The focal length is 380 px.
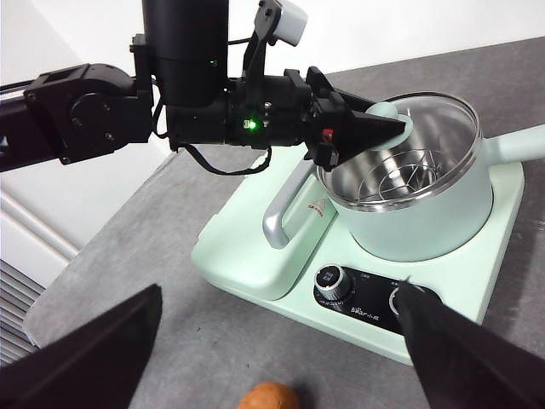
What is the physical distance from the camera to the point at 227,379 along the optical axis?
1.505 feet

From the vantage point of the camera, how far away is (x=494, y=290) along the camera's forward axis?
1.240 ft

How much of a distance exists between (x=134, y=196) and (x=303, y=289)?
64.5cm

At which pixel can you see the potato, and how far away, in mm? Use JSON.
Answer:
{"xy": [268, 397], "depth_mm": 369}

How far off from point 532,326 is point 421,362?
0.307m

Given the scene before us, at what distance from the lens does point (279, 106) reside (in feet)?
0.997

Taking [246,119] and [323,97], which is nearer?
[246,119]

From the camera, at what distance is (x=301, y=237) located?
43.8 centimetres

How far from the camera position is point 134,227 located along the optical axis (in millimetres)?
833

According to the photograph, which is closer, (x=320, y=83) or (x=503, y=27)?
(x=320, y=83)

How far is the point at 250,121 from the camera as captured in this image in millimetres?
305

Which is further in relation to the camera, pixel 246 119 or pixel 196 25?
pixel 246 119

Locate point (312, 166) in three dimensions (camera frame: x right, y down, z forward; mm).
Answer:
(40, -44, 454)

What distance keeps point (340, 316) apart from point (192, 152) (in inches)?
8.40

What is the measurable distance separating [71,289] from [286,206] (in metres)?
0.579

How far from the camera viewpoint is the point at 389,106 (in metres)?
0.343

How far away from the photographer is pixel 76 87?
0.895 feet

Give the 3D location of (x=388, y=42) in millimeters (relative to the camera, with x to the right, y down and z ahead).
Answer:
(213, -314, 751)
